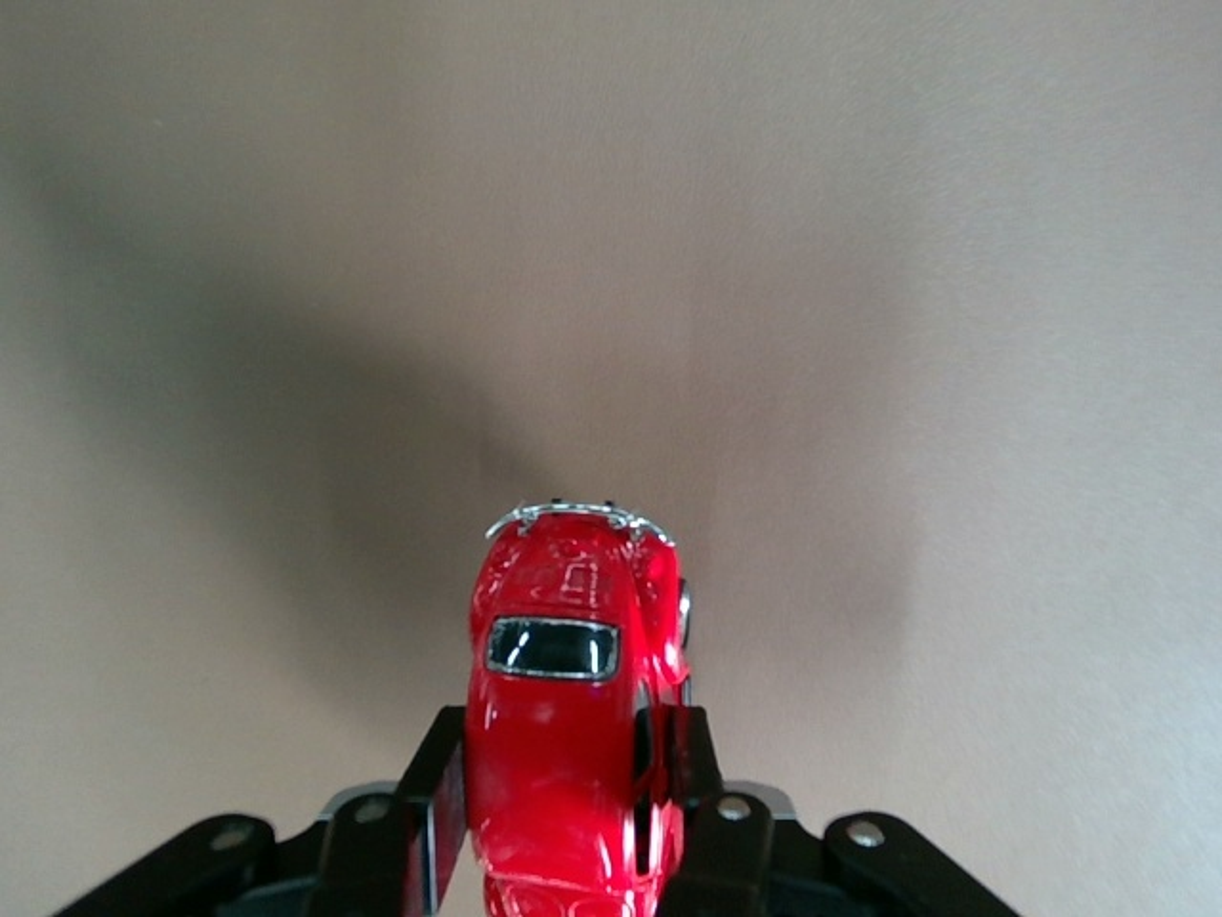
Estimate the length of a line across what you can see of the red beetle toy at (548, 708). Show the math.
Physical span ≈ 3.8 cm
Edge pixels: (466, 708), (665, 708)
Span in the image = 665 - 466 = 199 px
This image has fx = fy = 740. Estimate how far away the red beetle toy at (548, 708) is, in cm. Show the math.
Distance = focal length * physical span / span in the image = 740 * 3.8 / 199 = 14.1 cm
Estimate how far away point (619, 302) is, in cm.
16.4
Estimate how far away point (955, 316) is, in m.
0.150
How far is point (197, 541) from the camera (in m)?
0.207
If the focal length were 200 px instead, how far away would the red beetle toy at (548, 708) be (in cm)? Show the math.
Distance = focal length * physical span / span in the image = 200 * 3.8 / 199 = 3.8 cm
